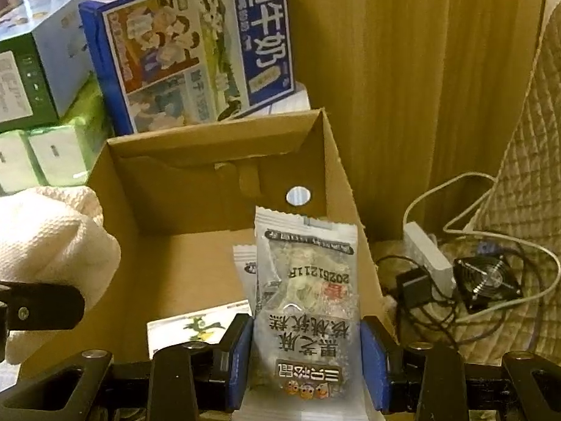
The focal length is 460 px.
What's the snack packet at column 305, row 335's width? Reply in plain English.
In reality, the snack packet at column 305, row 335 is 1.3 inches wide.
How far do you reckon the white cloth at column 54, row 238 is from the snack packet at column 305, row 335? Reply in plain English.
Between the white cloth at column 54, row 238 and the snack packet at column 305, row 335, the distance is 3.8 inches.
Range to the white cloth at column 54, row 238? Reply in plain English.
The depth of the white cloth at column 54, row 238 is 5.9 inches.
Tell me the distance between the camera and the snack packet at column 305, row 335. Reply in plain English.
The distance from the camera to the snack packet at column 305, row 335 is 5.3 inches.
